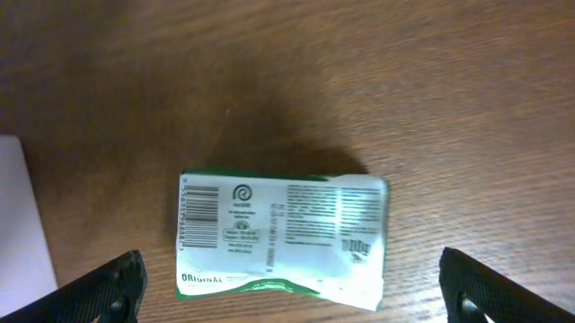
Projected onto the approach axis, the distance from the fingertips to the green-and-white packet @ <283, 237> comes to 0.02 meters.
